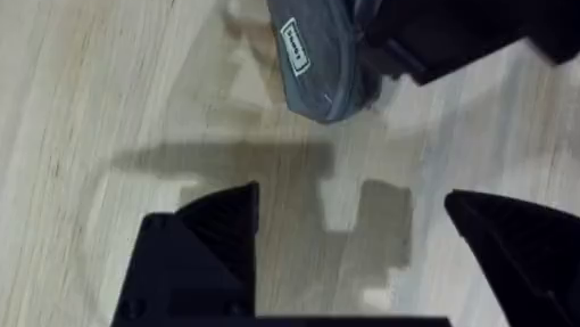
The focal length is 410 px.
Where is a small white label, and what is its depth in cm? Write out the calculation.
Pixel: (300, 62)
Edges: (286, 24), (303, 71)
Size in pixels = sqrt((303 - 286)^2 + (71 - 24)^2) = 50 px
Physical size ≈ 3.7 cm
Depth = focal length * physical size / size in pixels = 410 * 3.7 / 50 = 30.3 cm
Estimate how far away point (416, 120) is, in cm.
34.9
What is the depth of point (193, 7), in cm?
34.4
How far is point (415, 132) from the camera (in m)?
0.348
